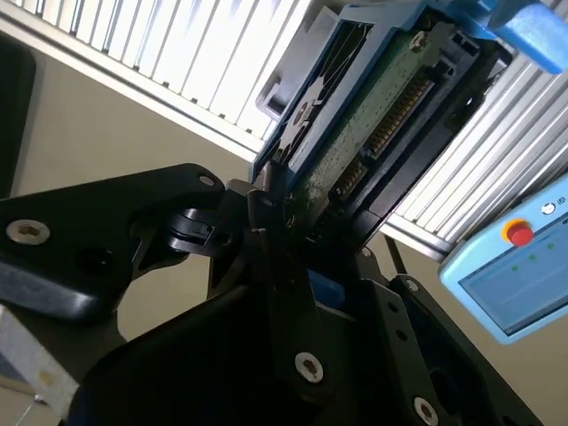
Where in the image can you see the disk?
(359, 131)

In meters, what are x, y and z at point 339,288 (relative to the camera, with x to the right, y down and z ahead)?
(0.017, 0.023, 0.108)

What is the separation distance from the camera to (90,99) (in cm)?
128.6

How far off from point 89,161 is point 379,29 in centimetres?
150.9

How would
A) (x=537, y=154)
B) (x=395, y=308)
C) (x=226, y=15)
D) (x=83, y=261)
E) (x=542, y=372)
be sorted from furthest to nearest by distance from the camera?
(x=542, y=372)
(x=537, y=154)
(x=226, y=15)
(x=395, y=308)
(x=83, y=261)

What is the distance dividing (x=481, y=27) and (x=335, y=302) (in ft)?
0.27

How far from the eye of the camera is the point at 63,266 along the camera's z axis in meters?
0.06

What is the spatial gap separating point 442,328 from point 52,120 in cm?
157.3

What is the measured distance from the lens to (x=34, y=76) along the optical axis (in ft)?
4.11

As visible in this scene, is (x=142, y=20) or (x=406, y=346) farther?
(x=142, y=20)

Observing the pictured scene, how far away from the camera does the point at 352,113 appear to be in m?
0.12

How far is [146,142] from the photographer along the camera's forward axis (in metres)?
1.35

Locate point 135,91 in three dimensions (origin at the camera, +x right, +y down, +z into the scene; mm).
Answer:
(-192, -157, 465)

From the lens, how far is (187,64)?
44.9cm

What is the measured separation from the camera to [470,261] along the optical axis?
1.688ft

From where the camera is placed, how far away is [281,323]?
0.229ft

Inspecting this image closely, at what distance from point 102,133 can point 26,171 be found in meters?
0.39

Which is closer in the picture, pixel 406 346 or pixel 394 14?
pixel 406 346
